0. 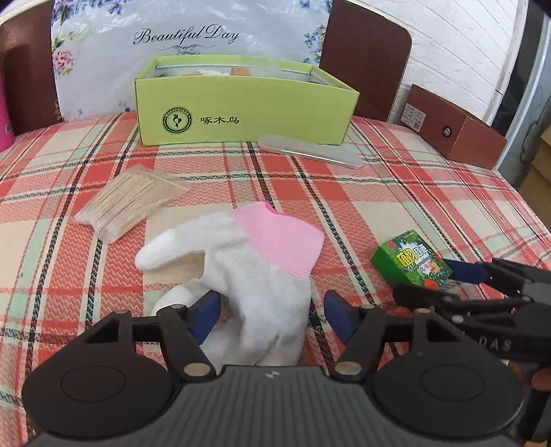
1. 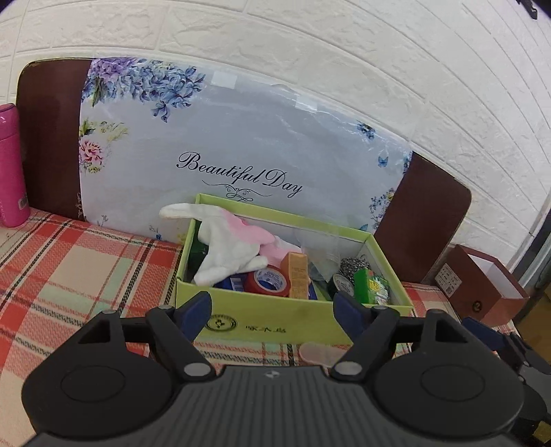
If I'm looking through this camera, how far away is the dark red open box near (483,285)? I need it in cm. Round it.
The range from the camera to the dark red open box near (483,285) is 39 cm.

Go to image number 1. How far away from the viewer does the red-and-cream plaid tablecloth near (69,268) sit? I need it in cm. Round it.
From where the picture was taken, the red-and-cream plaid tablecloth near (69,268) is about 25 cm away.

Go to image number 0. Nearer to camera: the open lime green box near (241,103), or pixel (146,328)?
Of the open lime green box near (241,103) and pixel (146,328), the one in front from the camera's view is pixel (146,328).

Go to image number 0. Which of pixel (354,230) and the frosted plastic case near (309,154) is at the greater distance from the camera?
Of pixel (354,230) and the frosted plastic case near (309,154), the one sitting further away is the frosted plastic case near (309,154).

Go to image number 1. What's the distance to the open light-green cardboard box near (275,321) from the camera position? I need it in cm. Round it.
The range from the camera to the open light-green cardboard box near (275,321) is 25 cm.

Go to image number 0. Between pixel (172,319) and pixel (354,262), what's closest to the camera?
Of pixel (172,319) and pixel (354,262), the lower depth value goes to pixel (172,319).

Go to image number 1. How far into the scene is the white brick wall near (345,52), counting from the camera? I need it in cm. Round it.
The white brick wall near (345,52) sits 27 cm from the camera.

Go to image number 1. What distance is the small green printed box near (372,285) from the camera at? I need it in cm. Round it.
Looking through the camera, the small green printed box near (372,285) is about 30 cm away.

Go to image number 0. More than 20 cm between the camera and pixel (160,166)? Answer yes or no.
Yes.

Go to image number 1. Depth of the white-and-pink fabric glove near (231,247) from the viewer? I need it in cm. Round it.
As far as I can tell, the white-and-pink fabric glove near (231,247) is 26 cm from the camera.

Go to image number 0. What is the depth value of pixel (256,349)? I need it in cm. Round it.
As far as I can tell, pixel (256,349) is 13 cm from the camera.

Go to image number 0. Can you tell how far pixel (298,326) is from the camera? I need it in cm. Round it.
Pixel (298,326) sits 14 cm from the camera.

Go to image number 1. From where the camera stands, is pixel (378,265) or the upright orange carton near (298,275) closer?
In the comparison between pixel (378,265) and the upright orange carton near (298,275), the closer to the camera is the upright orange carton near (298,275).

